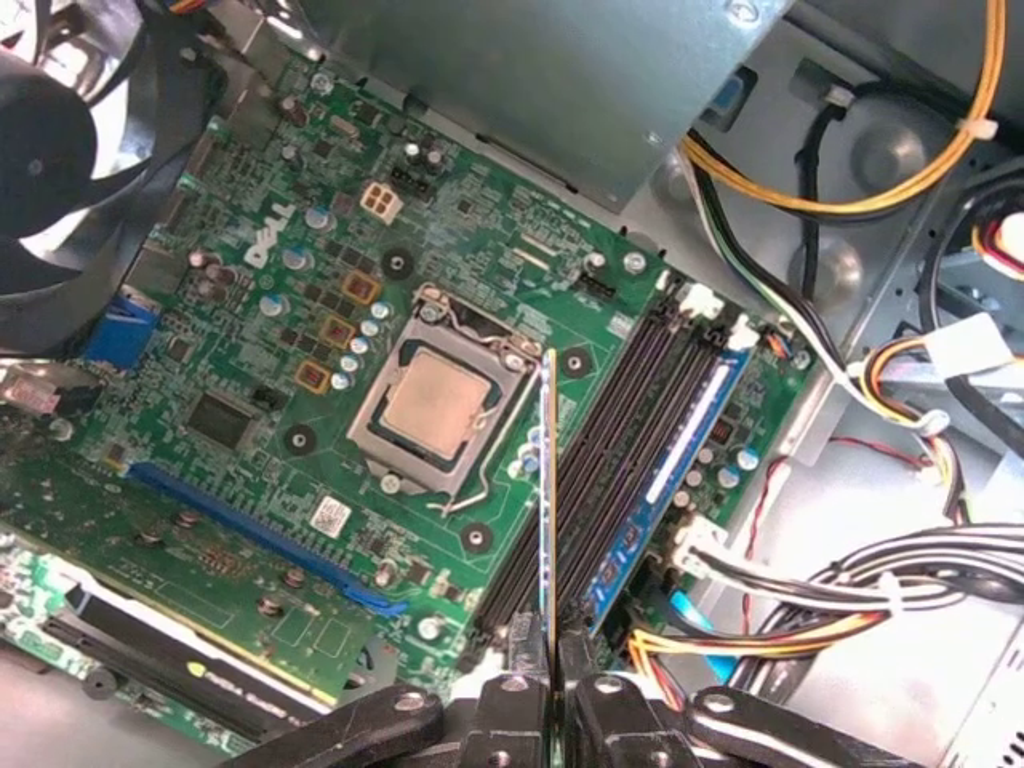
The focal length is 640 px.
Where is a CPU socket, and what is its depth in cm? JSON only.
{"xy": [450, 384], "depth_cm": 23.1}
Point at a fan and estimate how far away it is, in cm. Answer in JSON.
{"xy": [55, 292], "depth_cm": 16.9}
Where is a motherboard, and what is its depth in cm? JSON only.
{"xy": [282, 463], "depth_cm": 23.6}
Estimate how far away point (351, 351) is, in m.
0.23
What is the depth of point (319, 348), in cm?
23.4
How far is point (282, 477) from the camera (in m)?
0.24
